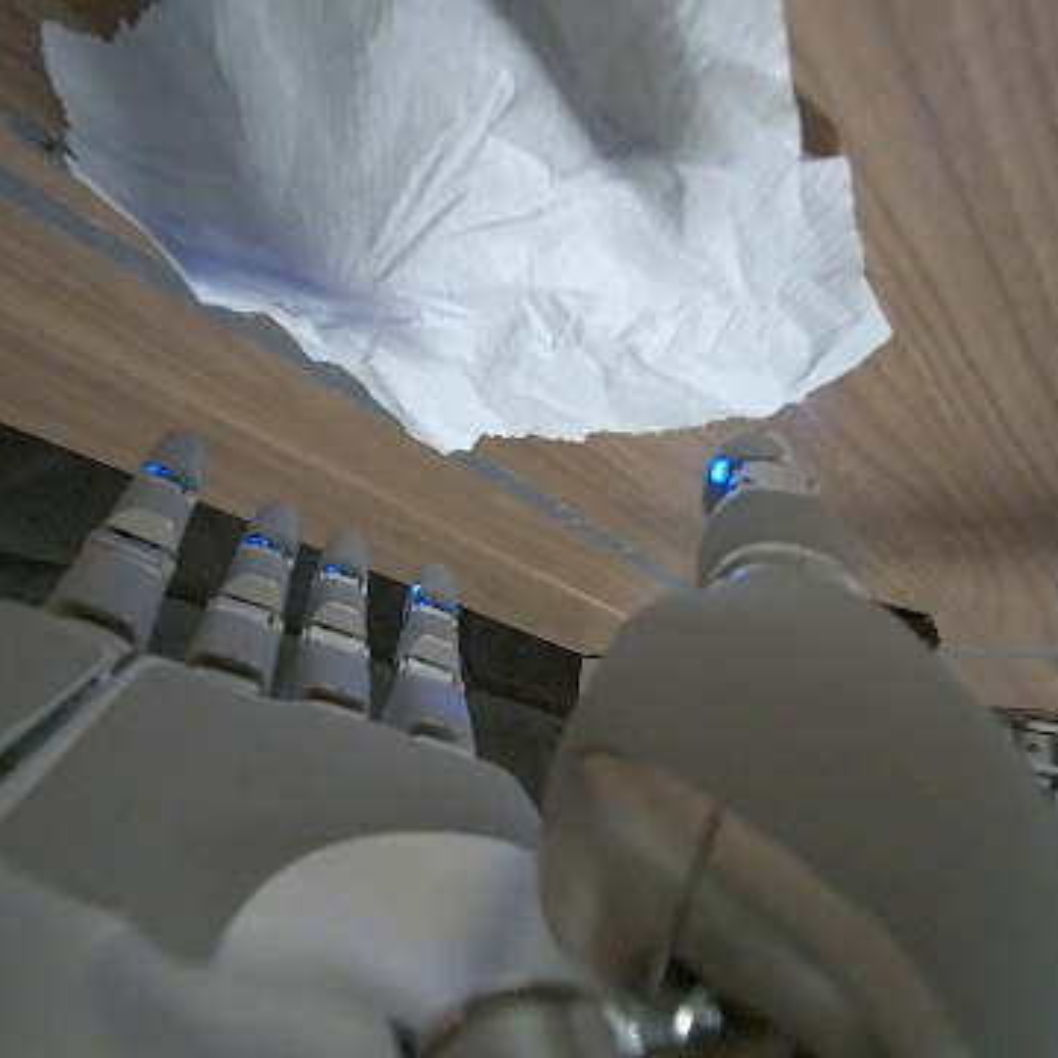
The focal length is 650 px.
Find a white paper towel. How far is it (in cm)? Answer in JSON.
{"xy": [498, 186], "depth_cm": 17.0}
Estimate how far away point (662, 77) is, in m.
0.138
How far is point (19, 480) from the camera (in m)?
0.496
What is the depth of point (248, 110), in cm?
16.3
